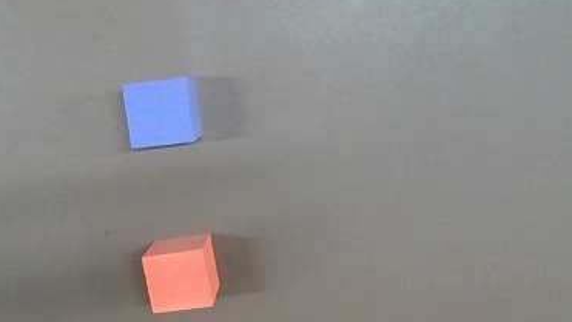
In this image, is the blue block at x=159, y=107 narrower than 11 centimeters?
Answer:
Yes.
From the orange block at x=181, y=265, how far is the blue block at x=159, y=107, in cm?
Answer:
About 15.5 centimeters.
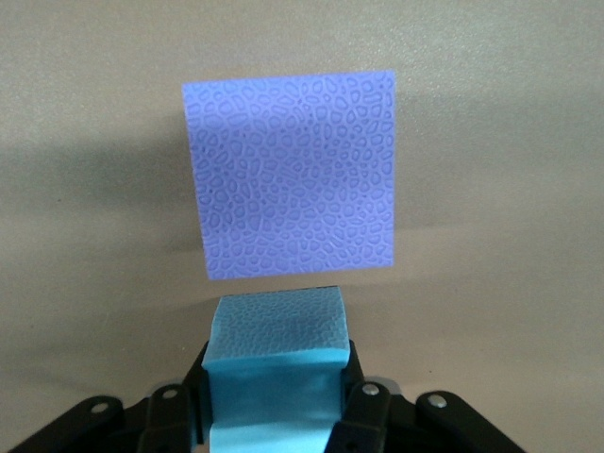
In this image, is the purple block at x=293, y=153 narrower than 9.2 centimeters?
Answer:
Yes.
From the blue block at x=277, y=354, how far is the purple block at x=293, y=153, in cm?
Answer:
About 7.0 centimeters.
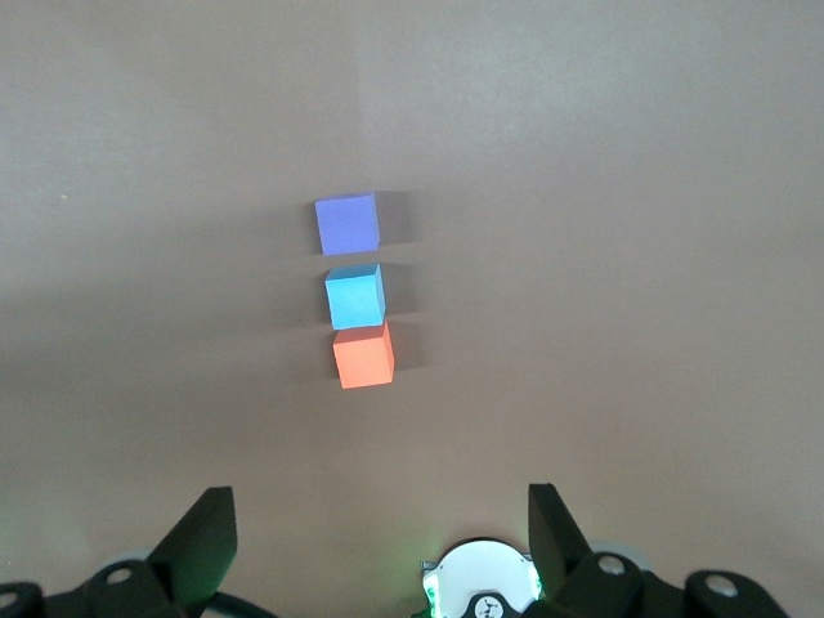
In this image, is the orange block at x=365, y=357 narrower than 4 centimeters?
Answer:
No.
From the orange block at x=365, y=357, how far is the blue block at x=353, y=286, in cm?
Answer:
About 8.9 centimeters.
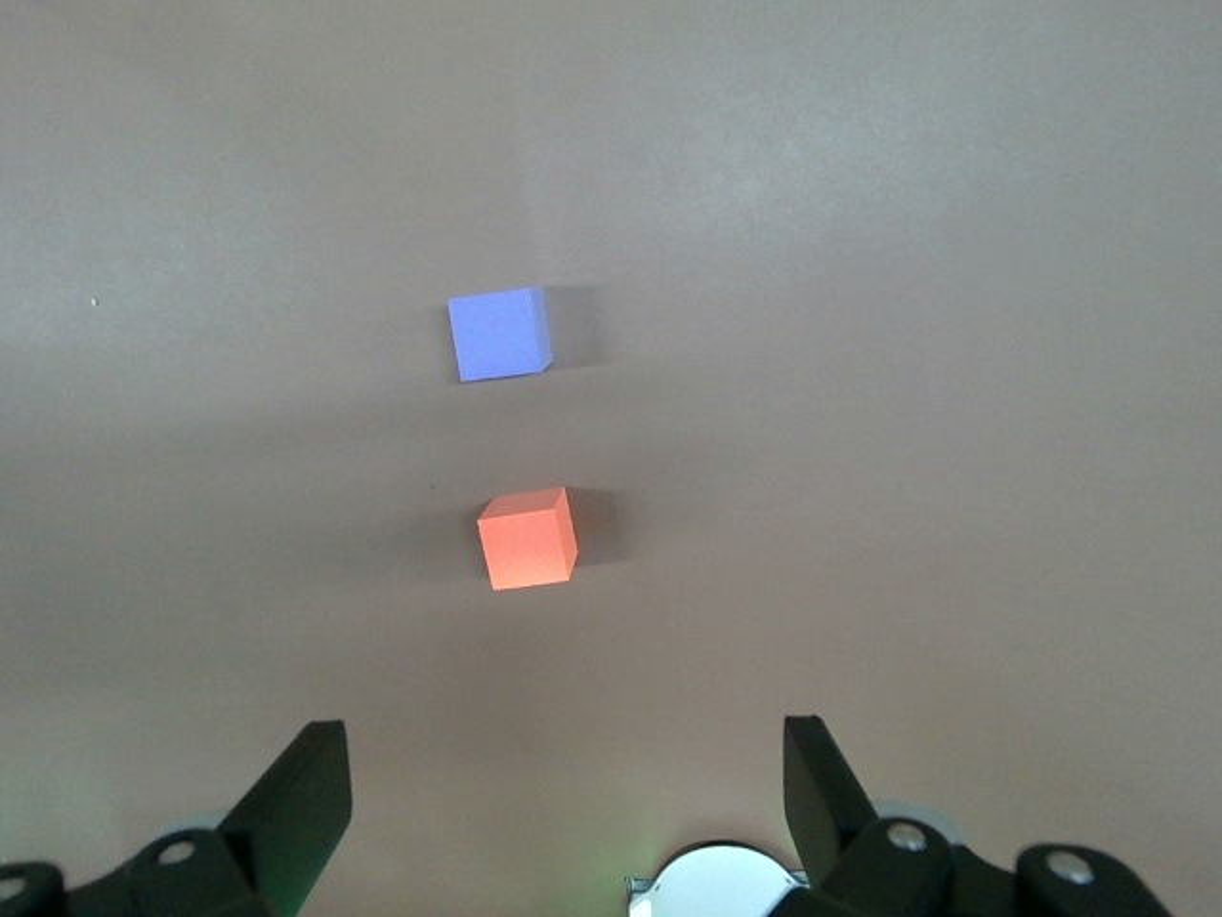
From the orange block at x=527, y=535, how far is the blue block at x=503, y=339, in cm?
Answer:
About 15.1 centimeters.
